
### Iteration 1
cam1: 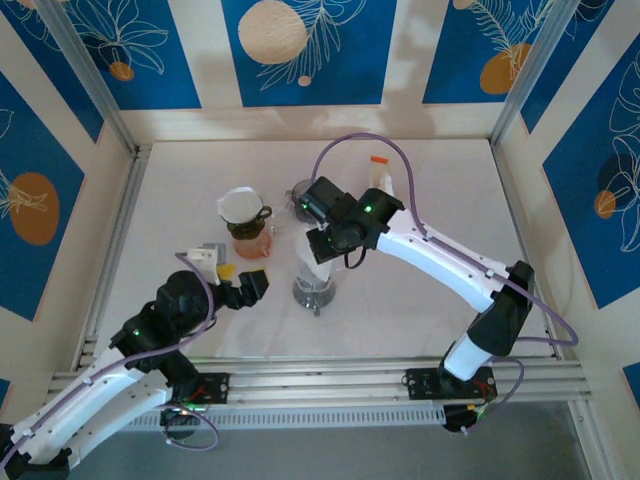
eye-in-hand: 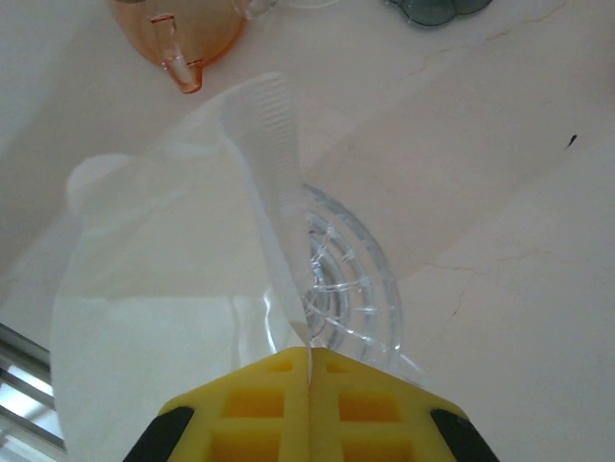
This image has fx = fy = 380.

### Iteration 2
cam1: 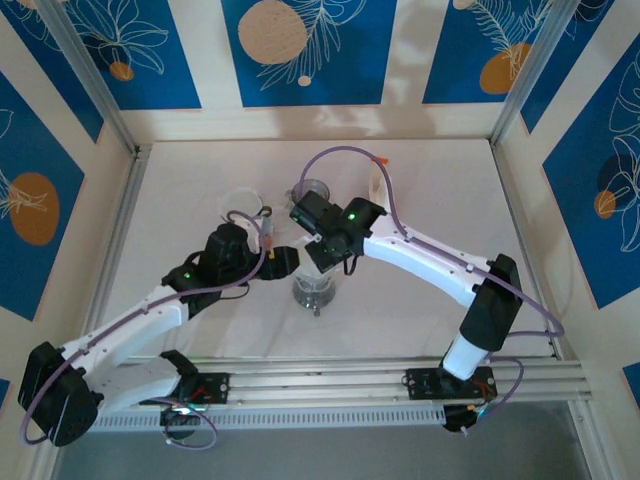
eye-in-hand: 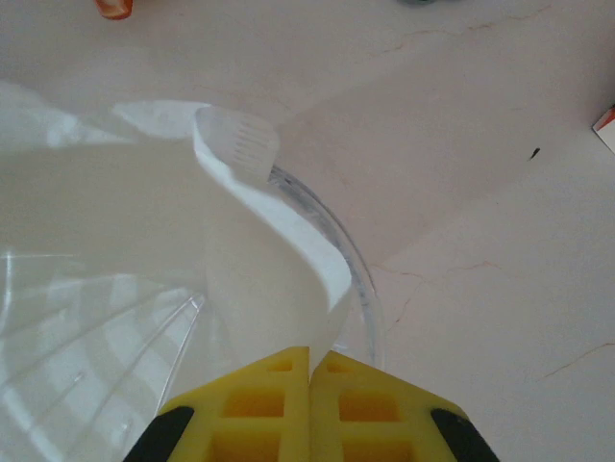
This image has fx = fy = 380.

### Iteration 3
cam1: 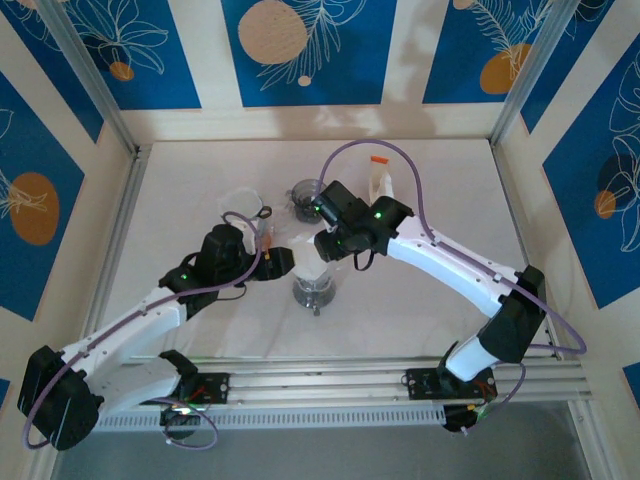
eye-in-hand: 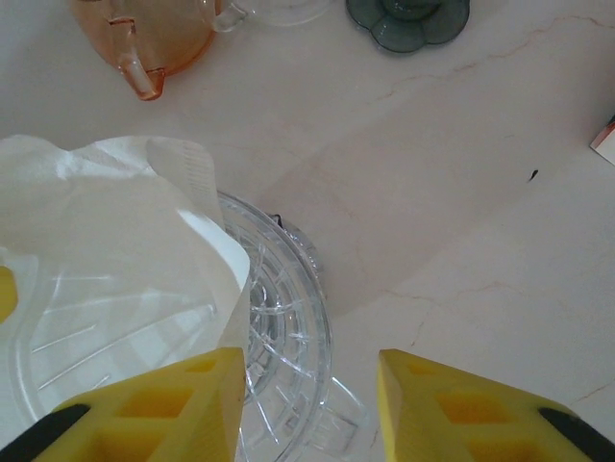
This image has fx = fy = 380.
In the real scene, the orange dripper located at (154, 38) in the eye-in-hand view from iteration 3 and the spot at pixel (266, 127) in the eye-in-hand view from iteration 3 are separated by 95 millimeters, point to point.
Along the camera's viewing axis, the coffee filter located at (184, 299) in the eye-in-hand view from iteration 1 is 250 millimeters out.
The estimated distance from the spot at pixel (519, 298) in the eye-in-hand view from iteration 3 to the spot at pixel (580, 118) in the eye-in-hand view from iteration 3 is 143 millimeters.
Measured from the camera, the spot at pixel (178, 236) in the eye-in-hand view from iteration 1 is 253 millimeters away.
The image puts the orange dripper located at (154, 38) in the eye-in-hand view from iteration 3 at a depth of 248 millimeters.
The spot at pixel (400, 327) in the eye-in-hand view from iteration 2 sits 273 millimeters from the camera.
